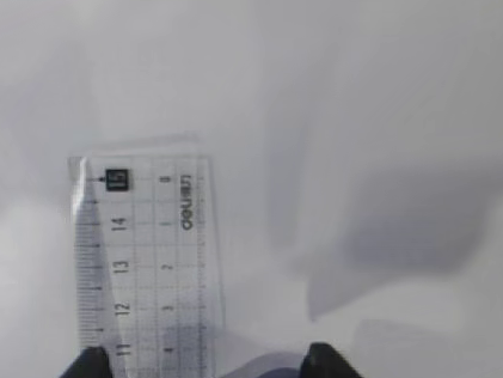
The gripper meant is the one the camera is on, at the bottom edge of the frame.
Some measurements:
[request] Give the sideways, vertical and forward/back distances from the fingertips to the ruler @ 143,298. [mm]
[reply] Reaching the ruler @ 143,298 means the fingers travel 14 millimetres to the left, 1 millimetre up and 24 millimetres forward.
